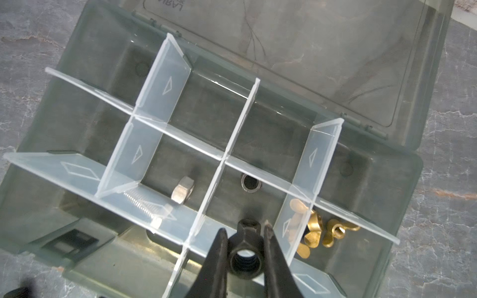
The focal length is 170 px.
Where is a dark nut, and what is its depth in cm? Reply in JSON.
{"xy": [250, 184], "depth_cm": 17.4}
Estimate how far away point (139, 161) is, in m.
0.156
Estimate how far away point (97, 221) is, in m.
0.176
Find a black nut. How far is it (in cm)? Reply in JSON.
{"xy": [243, 272], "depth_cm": 8.9}
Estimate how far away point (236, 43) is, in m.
0.183
